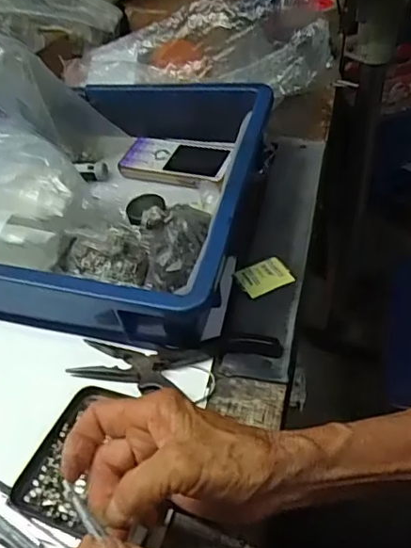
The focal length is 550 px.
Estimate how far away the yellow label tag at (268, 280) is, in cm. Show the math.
Endpoints: (241, 289), (289, 269)
True size ≈ 4.6 cm
Size in the image = sqrt((289 - 241)^2 + (289 - 269)^2) = 52 px
Distance from the camera = focal length * true size / size in the image = 550 * 4.6 / 52 = 48.7 cm
